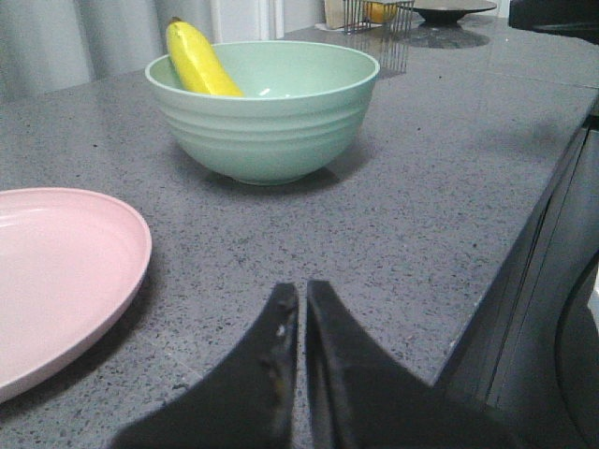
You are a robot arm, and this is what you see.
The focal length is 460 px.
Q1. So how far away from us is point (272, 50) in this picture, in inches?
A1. Maybe 18.9 in.

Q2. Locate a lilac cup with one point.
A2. I can't answer that: there isn't a lilac cup in the photo.

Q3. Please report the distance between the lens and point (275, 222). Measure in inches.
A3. Maybe 14.1 in.

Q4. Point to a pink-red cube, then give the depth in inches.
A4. I can't answer that: there isn't a pink-red cube in the photo.

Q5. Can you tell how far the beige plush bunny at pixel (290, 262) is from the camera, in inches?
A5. This image doesn't seem to have a beige plush bunny in it.

